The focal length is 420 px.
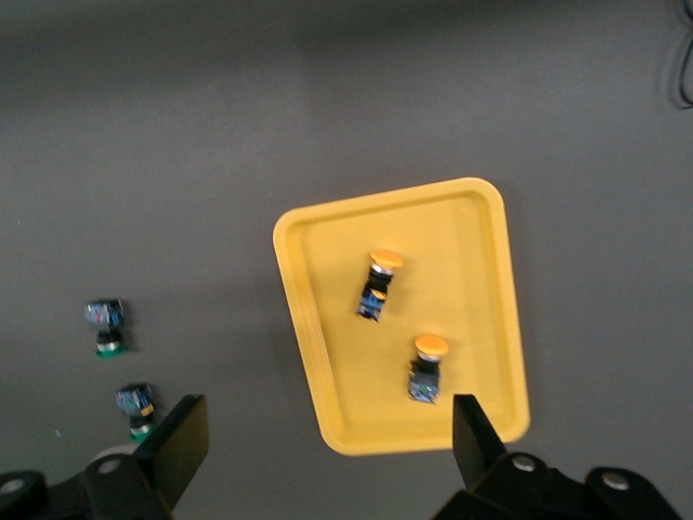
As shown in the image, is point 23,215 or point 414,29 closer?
point 414,29

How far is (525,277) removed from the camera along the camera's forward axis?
0.49m

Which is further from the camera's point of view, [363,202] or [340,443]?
[340,443]

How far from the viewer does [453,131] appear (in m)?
0.47

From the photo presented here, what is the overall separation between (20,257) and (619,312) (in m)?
0.81

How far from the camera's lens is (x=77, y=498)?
10.0cm

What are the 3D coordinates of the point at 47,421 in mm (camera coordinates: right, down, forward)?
(-491, 260, 674)

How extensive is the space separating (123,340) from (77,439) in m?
0.21

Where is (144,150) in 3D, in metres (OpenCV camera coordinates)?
(-0.261, -0.142, 0.531)

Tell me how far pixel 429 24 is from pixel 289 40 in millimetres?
155

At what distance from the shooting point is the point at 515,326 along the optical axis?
48.5 cm

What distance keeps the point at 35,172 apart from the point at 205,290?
28.1cm

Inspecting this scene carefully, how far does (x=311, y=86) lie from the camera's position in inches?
18.85

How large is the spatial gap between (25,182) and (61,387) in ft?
1.04

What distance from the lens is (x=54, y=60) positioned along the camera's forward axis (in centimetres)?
52.0

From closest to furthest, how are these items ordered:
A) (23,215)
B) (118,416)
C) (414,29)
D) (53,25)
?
(414,29), (53,25), (23,215), (118,416)

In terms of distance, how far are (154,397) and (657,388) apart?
2.237ft

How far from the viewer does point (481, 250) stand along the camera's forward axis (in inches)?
19.37

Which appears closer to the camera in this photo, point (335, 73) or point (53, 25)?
point (335, 73)

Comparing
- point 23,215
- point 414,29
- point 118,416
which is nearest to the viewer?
point 414,29

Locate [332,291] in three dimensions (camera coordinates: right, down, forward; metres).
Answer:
(-0.021, 0.038, 0.535)

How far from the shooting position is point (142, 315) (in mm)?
594

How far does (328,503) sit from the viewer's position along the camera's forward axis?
2.052ft
